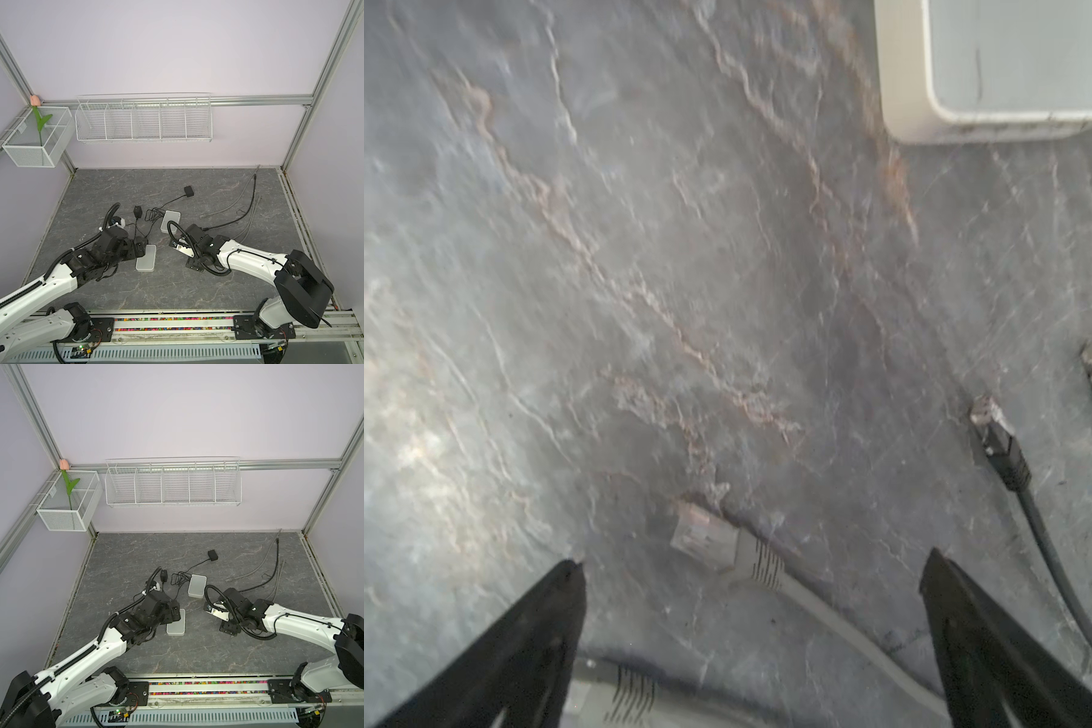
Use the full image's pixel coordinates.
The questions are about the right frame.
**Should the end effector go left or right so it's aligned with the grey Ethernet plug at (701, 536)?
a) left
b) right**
a) left

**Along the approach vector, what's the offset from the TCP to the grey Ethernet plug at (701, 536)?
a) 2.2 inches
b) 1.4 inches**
b) 1.4 inches

